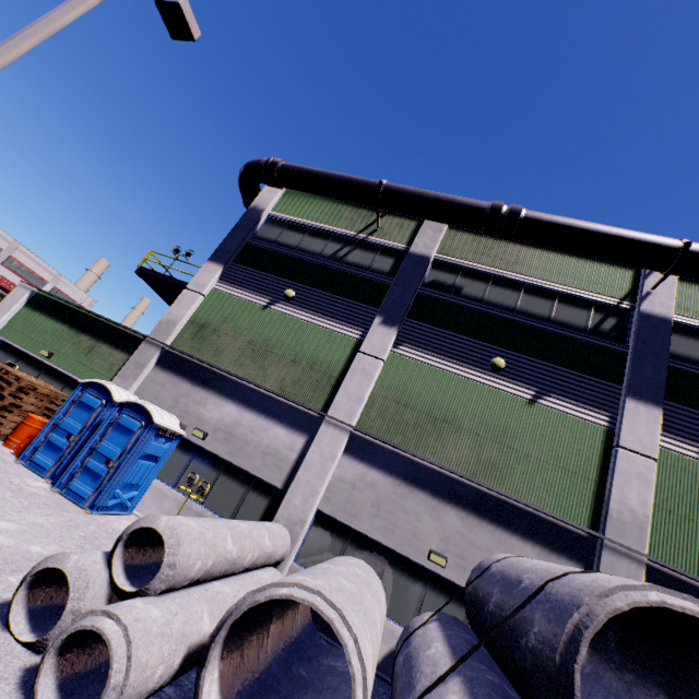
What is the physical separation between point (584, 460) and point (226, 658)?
9.83 m

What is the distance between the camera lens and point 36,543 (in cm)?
643

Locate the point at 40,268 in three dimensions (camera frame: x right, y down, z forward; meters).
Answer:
(-52.55, -13.86, 59.53)

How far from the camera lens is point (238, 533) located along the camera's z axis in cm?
673

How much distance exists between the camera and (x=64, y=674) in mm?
3812

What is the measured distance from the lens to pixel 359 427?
1112cm

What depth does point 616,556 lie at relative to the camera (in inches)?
339

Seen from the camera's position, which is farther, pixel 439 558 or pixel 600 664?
pixel 439 558

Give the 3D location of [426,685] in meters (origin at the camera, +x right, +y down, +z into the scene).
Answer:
(0.98, 4.29, 4.46)

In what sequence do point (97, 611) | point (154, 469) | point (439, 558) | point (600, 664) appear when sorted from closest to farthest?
point (97, 611), point (600, 664), point (439, 558), point (154, 469)

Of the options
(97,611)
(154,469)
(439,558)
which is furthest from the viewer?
(154,469)

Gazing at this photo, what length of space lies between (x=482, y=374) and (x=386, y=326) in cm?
360

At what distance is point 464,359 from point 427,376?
1.38 m

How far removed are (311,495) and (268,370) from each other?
4562 millimetres

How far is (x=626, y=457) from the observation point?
9.57 meters

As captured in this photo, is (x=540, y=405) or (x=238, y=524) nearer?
(x=238, y=524)

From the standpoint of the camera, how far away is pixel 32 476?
31.1ft

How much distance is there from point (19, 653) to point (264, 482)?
22.7 ft

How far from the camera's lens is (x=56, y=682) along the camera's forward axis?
3701mm

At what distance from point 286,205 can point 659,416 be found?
16.0 meters

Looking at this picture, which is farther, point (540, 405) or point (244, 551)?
point (540, 405)

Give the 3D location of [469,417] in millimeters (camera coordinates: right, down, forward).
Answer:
(3703, 2113, 10820)

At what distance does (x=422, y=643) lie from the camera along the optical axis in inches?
239
